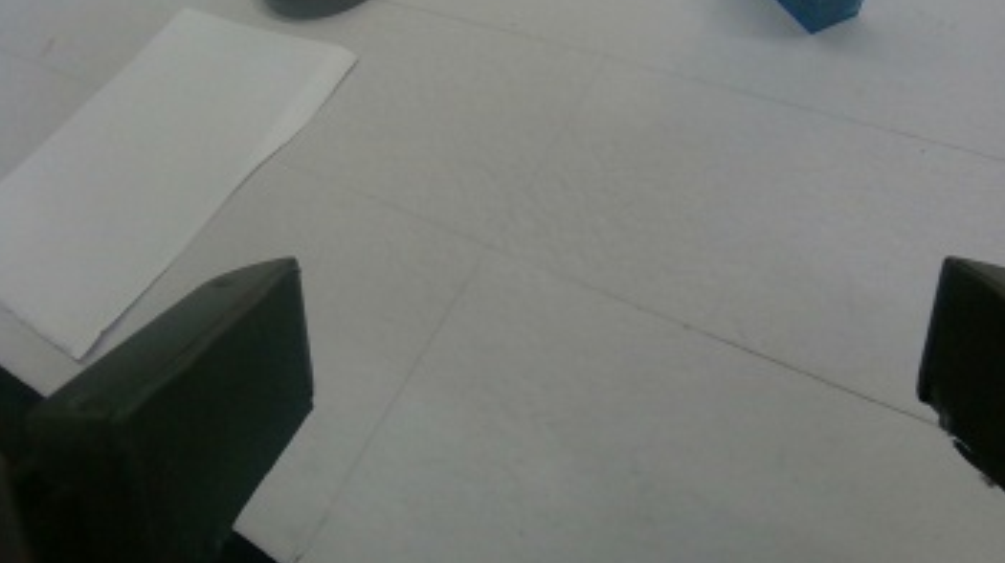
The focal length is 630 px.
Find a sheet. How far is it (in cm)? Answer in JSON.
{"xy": [150, 168], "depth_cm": 25.2}
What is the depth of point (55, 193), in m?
0.253
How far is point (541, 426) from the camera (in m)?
0.177
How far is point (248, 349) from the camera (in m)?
0.074
